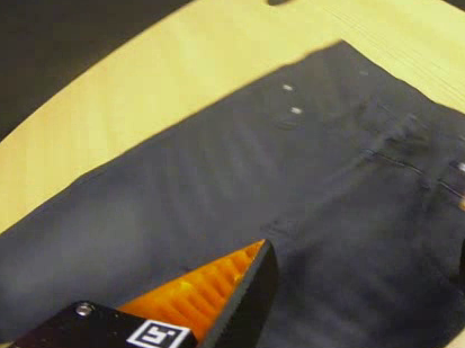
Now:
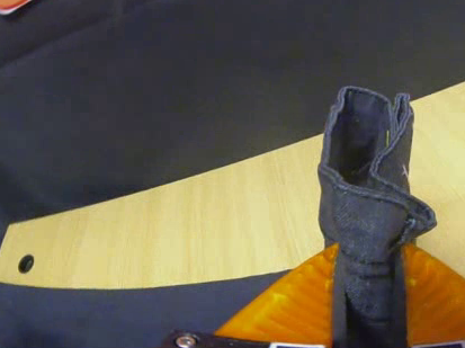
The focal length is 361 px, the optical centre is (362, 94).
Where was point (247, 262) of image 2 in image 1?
[85, 160]
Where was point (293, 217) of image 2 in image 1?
[115, 109]
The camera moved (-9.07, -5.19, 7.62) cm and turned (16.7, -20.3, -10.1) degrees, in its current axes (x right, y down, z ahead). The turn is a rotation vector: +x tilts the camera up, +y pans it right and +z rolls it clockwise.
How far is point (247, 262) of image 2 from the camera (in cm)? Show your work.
Match in image 1: (85, 160)
Lens distortion: too large to triangulate
Estimated depth ≈ 33.7 cm
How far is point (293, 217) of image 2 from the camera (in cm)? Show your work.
Match in image 1: (115, 109)
Lens distortion: too large to triangulate
Estimated depth ≈ 38.4 cm
